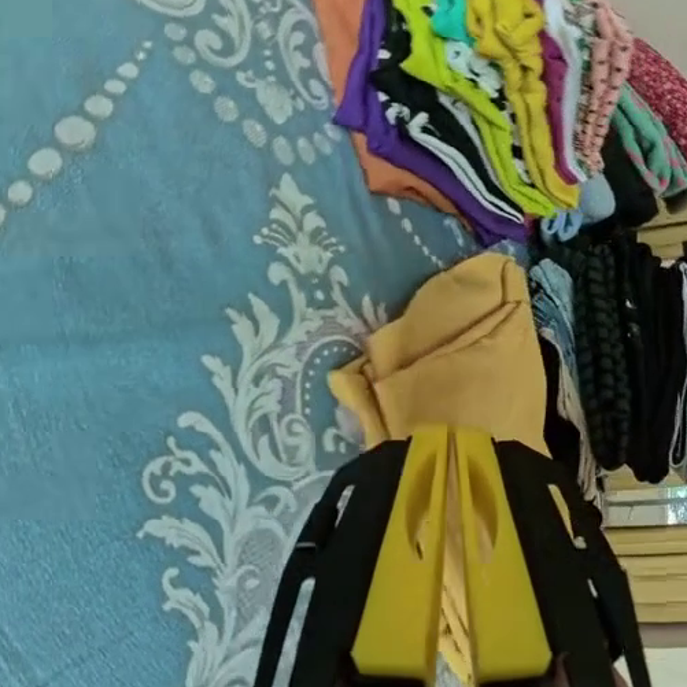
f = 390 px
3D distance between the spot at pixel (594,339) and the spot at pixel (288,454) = 30.6 in
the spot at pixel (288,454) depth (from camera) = 11.3 in
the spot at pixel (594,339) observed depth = 29.9 in
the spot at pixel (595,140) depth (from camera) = 18.3 in
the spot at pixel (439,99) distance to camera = 15.5 in
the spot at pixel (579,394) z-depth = 31.6 in
